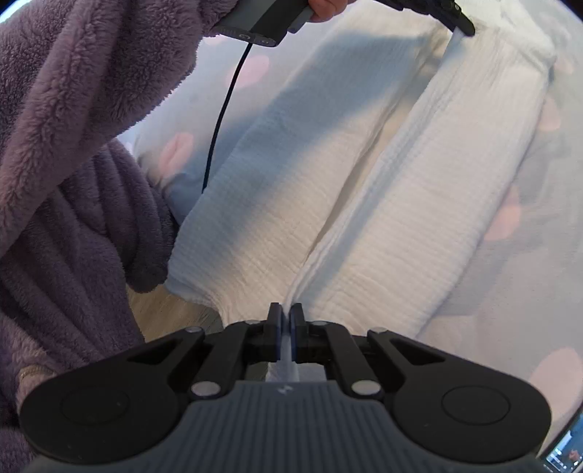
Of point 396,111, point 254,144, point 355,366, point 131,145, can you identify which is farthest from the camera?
point 131,145

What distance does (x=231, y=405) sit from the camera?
0.166 ft

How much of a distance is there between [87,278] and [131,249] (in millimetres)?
72

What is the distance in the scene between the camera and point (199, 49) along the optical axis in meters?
0.392

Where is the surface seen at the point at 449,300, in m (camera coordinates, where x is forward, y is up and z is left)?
(0.177, -0.040, -0.124)

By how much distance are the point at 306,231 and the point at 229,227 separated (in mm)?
74

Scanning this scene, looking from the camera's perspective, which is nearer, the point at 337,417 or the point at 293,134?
the point at 337,417

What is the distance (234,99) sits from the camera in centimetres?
31.1

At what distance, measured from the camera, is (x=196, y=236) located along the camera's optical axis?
0.849ft

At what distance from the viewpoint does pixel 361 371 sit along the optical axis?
0.063 m

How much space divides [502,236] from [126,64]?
287mm

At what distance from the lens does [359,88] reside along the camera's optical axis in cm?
22.9

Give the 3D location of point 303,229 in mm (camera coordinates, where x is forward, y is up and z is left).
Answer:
(219, 15, -15)

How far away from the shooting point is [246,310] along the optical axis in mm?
225

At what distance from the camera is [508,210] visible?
0.169 meters

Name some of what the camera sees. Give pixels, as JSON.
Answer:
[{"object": "garment", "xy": [418, 226]}, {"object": "phone", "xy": [564, 451]}]

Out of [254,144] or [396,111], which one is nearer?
[396,111]

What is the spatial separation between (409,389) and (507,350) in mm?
178
